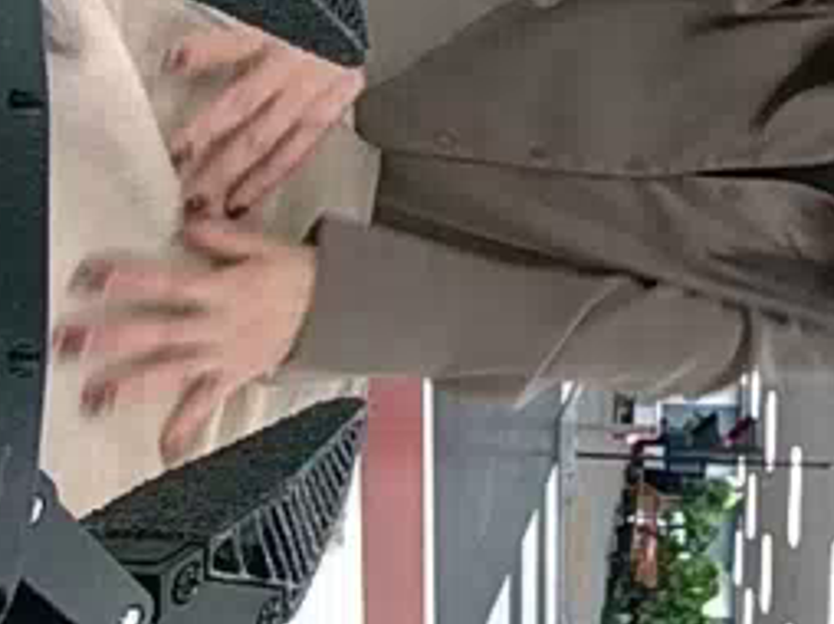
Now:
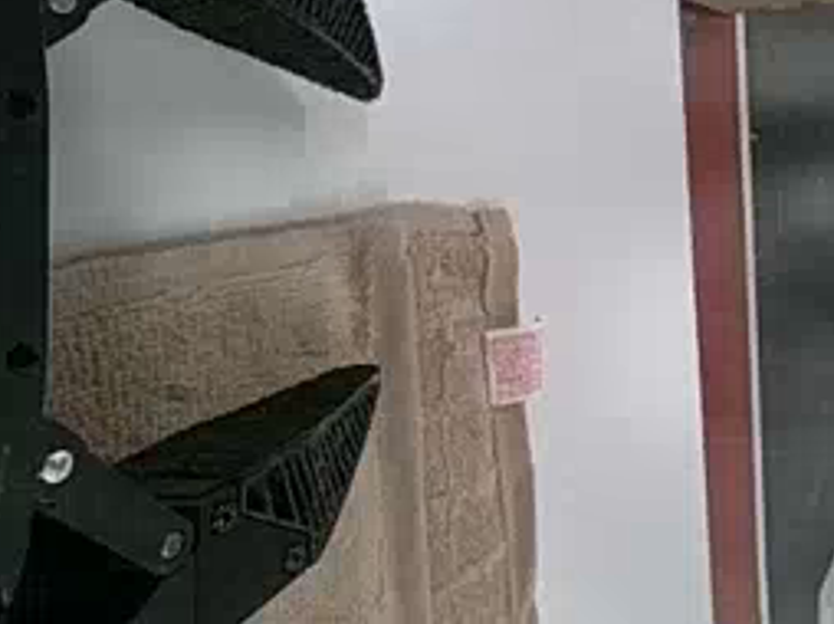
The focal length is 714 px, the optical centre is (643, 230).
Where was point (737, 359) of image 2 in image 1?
[410, 392]
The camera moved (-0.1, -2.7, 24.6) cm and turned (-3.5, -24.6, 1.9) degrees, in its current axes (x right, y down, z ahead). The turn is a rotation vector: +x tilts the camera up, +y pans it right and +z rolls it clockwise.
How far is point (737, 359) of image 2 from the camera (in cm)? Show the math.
Same point in image 1: (410, 392)
Lens distortion: small
Without the rotation = (410, 392) rotated by (3.5, 24.6, -1.9) degrees = (730, 343)
Disparity in y = 343 - 359 = -16 px
Pixels from centre = 343 - 230 = 113 px
Depth = (focal length * move down - pixels from centre * move ahead) / disparity = (714 * (-2.7) - 113 * 24.6) / (-16) = (-1927.8 - 2779.8) / (-16) = -4707.6 / (-16) = 294.2 cm
